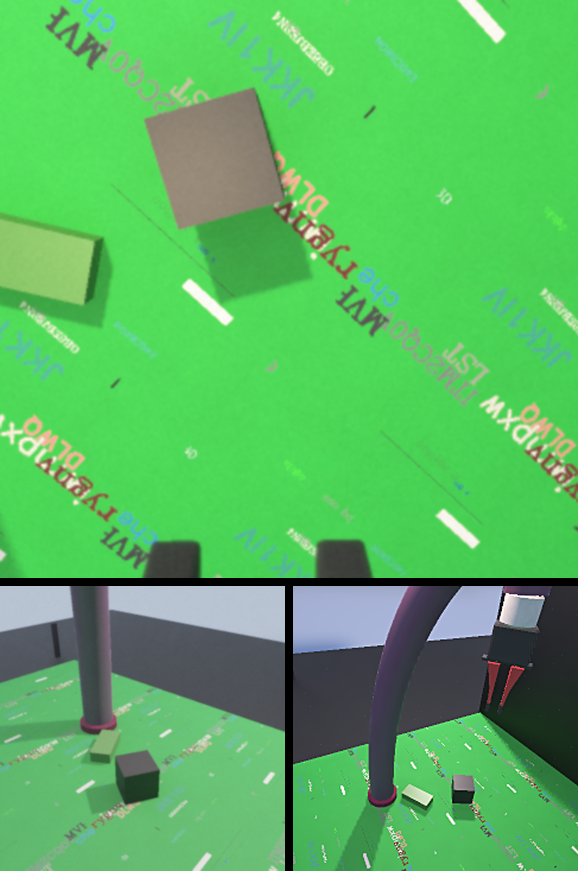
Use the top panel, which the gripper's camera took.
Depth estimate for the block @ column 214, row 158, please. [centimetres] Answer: 39 cm
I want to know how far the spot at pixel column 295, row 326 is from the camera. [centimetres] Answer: 47 cm
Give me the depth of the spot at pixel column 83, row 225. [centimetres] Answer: 46 cm
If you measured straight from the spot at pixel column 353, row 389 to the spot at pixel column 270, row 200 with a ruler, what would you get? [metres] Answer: 0.16 m
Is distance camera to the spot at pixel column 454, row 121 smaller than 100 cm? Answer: yep
